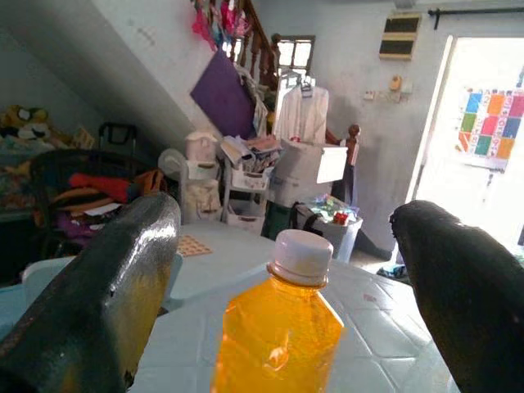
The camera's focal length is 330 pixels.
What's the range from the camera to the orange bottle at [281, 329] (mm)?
Roughly 145 mm from the viewpoint.
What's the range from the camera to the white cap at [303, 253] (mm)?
Roughly 144 mm from the viewpoint.
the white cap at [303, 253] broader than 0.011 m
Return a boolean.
True
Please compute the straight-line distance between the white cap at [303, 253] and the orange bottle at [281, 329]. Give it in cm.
Straight line: 3.5 cm.
